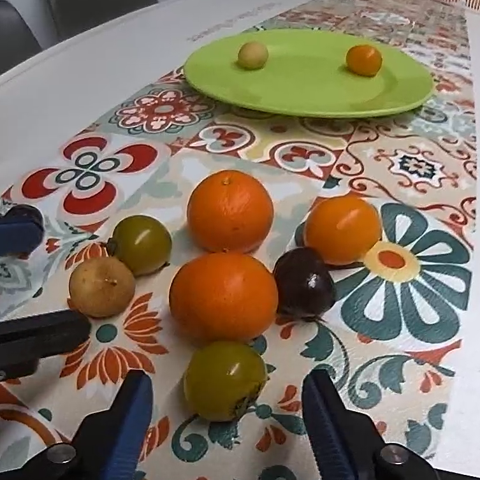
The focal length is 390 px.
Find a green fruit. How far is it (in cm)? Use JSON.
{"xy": [225, 380], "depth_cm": 12.0}
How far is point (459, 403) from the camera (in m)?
0.128
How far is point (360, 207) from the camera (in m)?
0.160
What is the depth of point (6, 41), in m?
0.690
